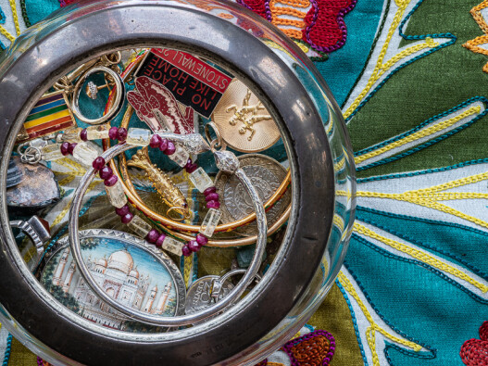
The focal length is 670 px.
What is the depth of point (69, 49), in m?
0.213
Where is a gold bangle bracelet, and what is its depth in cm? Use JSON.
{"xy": [164, 219], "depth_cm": 23.4}
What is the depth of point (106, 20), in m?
0.215
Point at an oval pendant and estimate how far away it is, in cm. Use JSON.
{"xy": [117, 277], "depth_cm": 22.9}
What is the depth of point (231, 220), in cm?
23.6
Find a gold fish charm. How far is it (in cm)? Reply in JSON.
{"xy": [162, 185], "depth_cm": 23.4}
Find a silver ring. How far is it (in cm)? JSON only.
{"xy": [145, 316], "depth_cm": 22.1}
